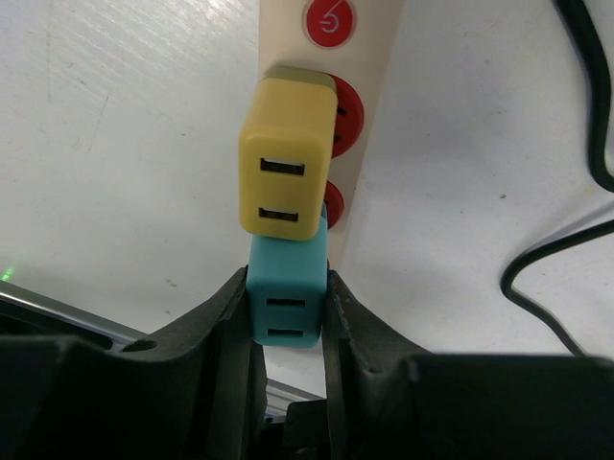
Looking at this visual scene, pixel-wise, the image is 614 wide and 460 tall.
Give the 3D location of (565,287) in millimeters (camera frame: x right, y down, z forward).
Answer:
(182, 39, 259)

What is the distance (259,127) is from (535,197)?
17.4cm

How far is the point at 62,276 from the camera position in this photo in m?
0.272

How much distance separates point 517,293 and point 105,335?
1.095ft

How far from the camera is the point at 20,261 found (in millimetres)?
262

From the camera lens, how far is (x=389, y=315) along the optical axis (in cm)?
29.1

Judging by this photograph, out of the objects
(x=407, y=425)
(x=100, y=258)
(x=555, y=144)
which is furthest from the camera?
(x=100, y=258)

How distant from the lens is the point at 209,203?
217 mm

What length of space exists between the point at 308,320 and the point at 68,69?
0.497ft

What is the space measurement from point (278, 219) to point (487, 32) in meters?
0.114

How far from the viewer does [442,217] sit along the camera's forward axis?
0.217 m

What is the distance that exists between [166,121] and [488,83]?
0.148m

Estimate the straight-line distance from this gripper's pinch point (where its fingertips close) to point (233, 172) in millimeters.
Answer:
78

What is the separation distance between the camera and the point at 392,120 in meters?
0.175

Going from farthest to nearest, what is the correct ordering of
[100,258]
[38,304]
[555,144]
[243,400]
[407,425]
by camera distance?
[38,304] > [100,258] > [555,144] > [243,400] > [407,425]

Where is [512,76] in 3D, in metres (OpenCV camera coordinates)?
(0.088, -0.067, 0.159)

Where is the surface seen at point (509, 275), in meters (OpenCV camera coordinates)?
(0.135, 0.028, 0.246)

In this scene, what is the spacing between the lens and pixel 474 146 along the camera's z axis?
183 mm

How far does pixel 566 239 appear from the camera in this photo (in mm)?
217

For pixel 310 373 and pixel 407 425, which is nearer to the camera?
pixel 407 425

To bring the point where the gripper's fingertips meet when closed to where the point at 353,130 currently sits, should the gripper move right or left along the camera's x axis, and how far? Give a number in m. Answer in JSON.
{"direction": "right", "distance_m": 0.024}

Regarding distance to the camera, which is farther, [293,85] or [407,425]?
[293,85]

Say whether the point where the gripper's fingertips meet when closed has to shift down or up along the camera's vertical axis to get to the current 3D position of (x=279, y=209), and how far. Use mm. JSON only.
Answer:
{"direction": "up", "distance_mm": 25}

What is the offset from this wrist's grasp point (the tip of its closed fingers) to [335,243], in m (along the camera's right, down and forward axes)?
(0.021, -0.012, 0.049)

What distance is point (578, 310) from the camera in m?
0.277

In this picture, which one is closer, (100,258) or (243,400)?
(243,400)

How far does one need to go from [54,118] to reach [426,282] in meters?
0.239
